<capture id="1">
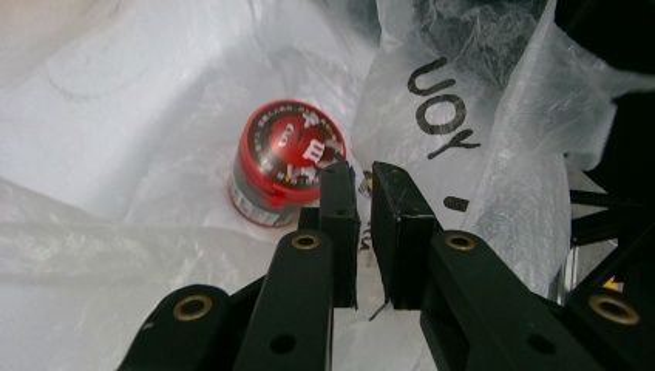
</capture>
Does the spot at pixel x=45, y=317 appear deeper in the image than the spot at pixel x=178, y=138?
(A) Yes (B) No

(B) No

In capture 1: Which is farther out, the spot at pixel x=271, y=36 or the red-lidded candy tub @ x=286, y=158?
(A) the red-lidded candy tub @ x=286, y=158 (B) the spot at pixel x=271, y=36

(B) the spot at pixel x=271, y=36

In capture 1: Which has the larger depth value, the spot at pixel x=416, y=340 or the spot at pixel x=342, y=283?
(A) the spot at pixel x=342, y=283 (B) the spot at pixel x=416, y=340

(B) the spot at pixel x=416, y=340

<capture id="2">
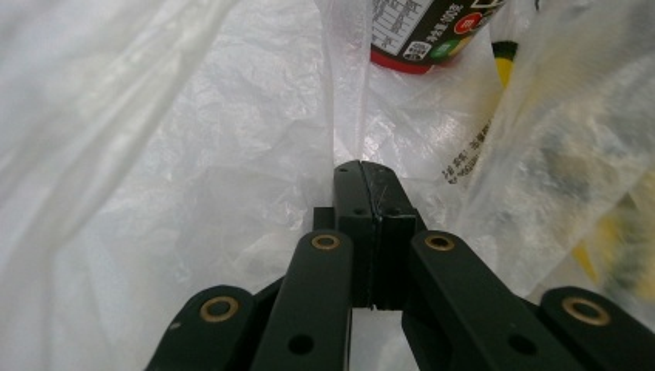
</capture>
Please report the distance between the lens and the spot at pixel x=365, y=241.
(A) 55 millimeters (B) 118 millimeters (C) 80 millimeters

(C) 80 millimeters

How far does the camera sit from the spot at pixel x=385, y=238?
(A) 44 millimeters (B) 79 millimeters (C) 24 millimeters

(B) 79 millimeters

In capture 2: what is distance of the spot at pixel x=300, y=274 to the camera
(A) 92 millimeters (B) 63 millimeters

(B) 63 millimeters

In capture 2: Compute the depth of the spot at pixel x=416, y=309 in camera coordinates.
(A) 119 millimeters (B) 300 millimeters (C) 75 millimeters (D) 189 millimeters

(C) 75 millimeters

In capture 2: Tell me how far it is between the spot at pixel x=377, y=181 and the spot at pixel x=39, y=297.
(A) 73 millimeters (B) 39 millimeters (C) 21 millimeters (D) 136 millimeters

(D) 136 millimeters

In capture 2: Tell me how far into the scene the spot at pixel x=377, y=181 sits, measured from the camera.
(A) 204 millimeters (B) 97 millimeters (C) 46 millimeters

(B) 97 millimeters

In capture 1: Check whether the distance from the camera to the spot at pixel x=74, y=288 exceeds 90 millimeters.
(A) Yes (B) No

(A) Yes

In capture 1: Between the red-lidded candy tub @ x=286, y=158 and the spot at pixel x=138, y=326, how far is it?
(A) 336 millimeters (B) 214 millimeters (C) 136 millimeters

(C) 136 millimeters

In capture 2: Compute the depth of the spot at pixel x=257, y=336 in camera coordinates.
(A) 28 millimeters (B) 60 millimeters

(B) 60 millimeters

